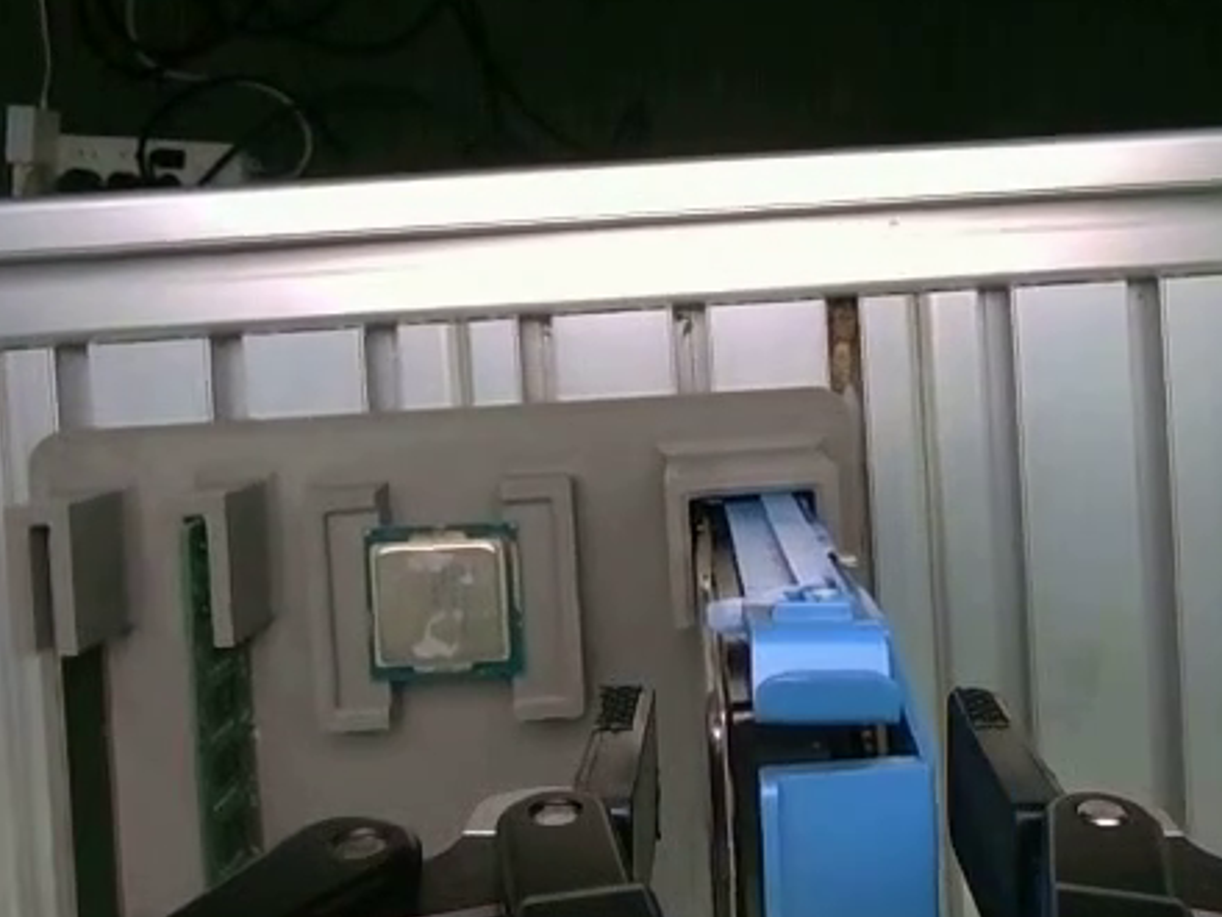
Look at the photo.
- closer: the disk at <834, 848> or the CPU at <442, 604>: The disk
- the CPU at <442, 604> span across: 0.04 meters
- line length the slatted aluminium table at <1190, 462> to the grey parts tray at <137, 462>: 0.27 meters
